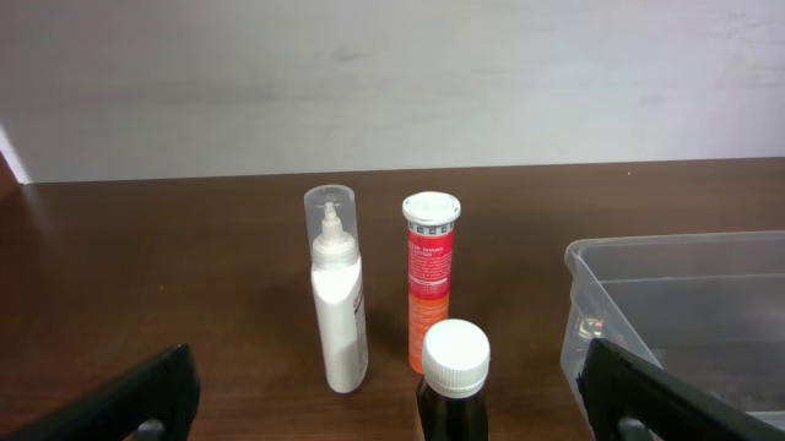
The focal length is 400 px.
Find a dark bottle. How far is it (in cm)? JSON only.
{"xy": [456, 348], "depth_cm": 17.5}
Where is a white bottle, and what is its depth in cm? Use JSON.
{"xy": [336, 270], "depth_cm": 24.3}
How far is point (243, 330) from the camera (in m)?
0.342
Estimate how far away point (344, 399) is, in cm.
28.0
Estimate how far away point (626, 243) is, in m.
0.262
